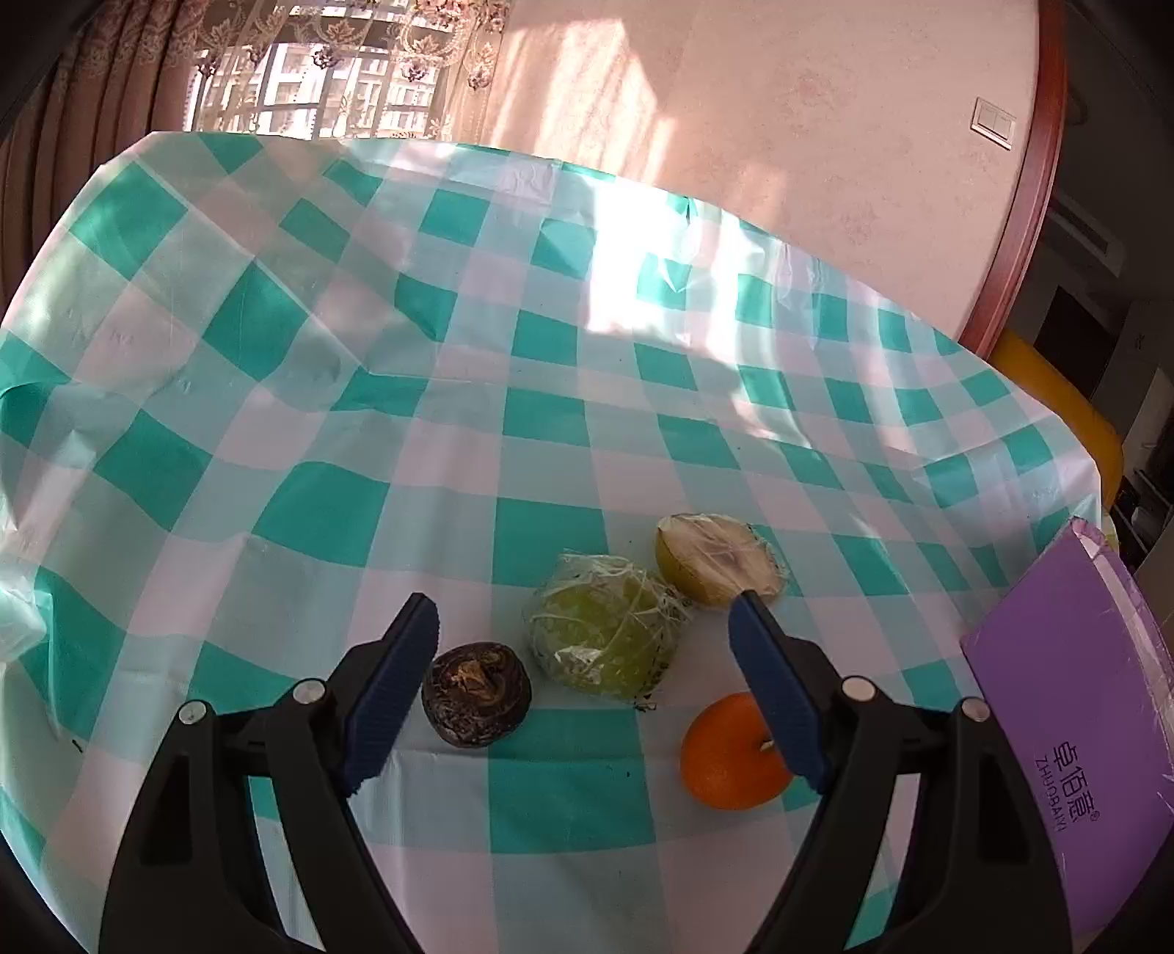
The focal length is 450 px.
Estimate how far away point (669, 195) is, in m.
0.400
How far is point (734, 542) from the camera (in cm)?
20.5
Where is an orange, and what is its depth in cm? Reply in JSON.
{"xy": [731, 763], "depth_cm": 11.9}
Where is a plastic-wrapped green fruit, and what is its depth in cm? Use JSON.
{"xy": [605, 624], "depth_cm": 15.0}
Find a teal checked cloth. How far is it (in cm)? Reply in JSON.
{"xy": [299, 385], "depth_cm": 24.1}
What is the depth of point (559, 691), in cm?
15.8
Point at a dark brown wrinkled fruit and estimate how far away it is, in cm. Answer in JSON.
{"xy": [475, 693], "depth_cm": 12.9}
